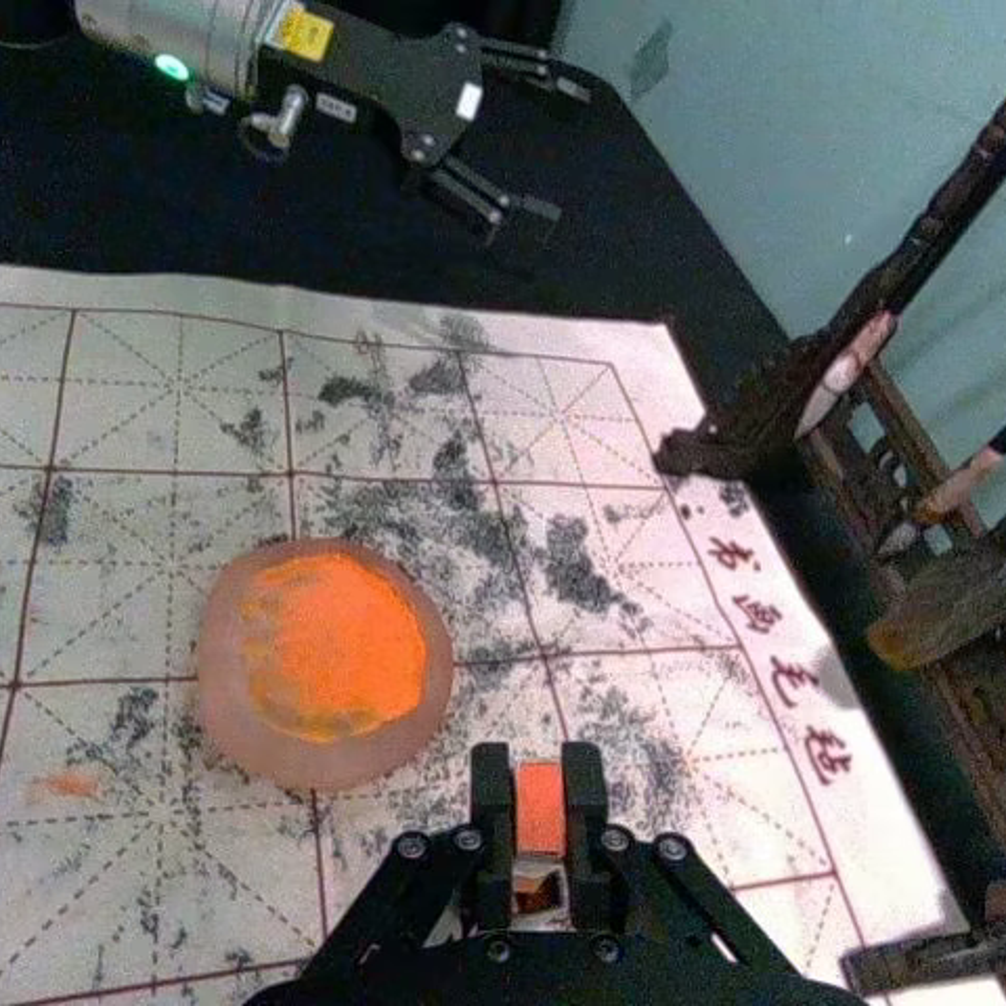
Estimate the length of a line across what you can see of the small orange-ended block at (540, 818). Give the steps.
True span ≈ 1.7 cm
Endpoints: (540, 761), (540, 854)
Span in pixels = 854 - 761 = 93 px
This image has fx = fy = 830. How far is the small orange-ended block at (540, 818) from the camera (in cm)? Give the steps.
Distance from the camera = focal length × true span / span in pixels = 830 × 1.7 / 93 = 15.2 cm
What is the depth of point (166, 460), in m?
0.361
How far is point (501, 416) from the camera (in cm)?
44.1
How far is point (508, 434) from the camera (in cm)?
43.3
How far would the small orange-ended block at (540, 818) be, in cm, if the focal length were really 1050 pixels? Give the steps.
Distance from the camera = focal length × true span / span in pixels = 1050 × 1.7 / 93 = 19.2 cm
